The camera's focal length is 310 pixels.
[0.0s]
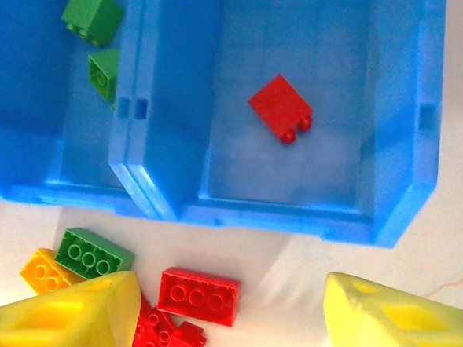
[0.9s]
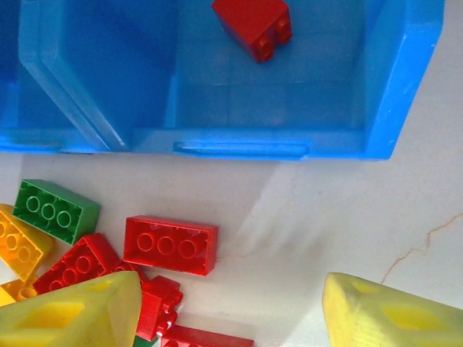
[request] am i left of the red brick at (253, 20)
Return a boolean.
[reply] true
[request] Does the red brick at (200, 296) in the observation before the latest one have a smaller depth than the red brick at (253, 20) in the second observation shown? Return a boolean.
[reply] false
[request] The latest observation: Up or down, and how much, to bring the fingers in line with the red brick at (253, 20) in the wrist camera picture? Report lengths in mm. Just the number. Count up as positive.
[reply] +73
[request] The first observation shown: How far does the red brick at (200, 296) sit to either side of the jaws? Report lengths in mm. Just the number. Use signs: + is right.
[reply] -25
